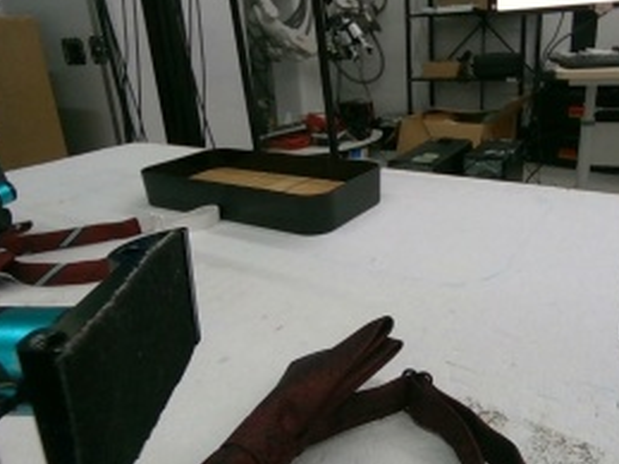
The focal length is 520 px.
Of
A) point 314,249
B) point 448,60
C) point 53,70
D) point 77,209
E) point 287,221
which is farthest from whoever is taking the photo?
point 448,60

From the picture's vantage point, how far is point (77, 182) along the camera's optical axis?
22.21 inches

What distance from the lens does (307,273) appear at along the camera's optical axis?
31.0 centimetres

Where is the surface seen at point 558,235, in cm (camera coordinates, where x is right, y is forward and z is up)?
(16.4, 32.8, -0.2)

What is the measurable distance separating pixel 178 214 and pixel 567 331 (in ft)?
1.031

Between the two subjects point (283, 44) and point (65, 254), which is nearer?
point (65, 254)

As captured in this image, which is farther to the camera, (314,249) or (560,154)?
(560,154)

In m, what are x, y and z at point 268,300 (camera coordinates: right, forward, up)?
(-0.021, 0.285, -0.037)

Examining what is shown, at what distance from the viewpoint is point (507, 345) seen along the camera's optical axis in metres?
0.224

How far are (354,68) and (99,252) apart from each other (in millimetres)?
3359

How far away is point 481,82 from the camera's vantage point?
3.046 metres

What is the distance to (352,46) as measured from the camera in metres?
3.042

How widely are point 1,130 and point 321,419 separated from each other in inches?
82.52

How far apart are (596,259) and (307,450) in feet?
0.694

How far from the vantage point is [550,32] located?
2.825 metres

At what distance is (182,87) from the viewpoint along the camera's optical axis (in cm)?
154.7

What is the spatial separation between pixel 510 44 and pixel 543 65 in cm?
24.9

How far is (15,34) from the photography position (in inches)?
74.83

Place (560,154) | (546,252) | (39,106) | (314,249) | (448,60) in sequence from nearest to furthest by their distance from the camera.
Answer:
1. (546,252)
2. (314,249)
3. (39,106)
4. (560,154)
5. (448,60)

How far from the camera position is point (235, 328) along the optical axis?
0.260 meters

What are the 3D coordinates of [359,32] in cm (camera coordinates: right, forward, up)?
(30.1, 304.5, 117.6)

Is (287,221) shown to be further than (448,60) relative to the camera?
No

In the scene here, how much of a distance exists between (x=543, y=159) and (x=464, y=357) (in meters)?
2.854
